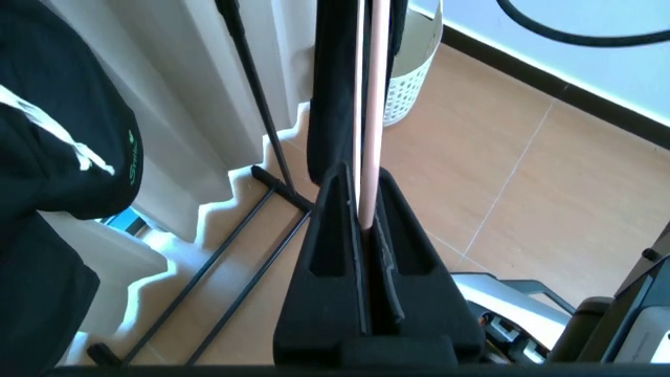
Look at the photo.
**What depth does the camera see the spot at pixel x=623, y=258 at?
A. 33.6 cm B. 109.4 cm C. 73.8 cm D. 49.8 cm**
B. 109.4 cm

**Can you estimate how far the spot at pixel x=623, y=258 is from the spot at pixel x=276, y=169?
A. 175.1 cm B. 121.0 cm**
B. 121.0 cm

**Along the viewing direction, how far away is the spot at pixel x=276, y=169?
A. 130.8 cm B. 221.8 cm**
A. 130.8 cm

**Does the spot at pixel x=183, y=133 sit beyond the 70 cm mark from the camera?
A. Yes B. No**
A. Yes

